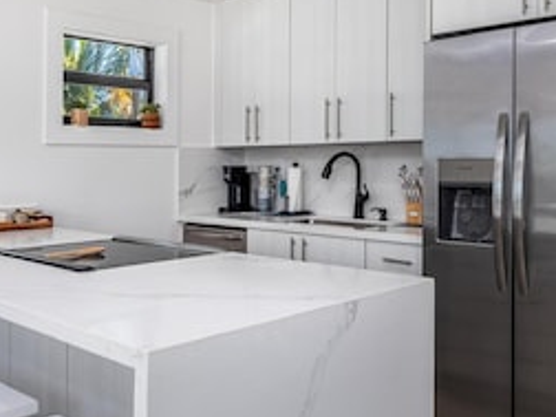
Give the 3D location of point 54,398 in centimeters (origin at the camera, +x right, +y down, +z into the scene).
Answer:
(-65, 55, 199)

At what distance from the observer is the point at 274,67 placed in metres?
4.05

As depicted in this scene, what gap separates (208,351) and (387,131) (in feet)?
8.07

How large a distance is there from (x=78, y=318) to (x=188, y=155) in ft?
9.77

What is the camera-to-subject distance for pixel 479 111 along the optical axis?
8.53ft

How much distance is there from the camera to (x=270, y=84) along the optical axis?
407 centimetres

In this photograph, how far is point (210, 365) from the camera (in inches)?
50.3

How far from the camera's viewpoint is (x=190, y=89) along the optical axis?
4240 mm

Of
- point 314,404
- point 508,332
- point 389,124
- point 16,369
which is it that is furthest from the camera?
point 389,124

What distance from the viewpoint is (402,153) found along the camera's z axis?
3.85 m

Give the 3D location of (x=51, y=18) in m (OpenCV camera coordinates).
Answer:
(-1.22, -1.02, 3.50)

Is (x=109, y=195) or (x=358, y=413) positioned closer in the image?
(x=358, y=413)

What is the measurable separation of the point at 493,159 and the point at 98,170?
2215 millimetres

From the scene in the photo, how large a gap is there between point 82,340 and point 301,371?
1.53 ft

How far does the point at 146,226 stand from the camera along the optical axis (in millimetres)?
4043

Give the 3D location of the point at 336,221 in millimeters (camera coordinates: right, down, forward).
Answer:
(328, 67, 3847)

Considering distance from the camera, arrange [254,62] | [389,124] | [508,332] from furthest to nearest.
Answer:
[254,62], [389,124], [508,332]

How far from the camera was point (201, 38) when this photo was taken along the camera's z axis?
4.29 meters

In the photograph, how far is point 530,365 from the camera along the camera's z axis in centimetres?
253

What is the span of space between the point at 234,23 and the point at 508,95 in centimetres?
223

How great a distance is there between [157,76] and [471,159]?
2.24m

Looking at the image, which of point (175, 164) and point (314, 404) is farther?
point (175, 164)
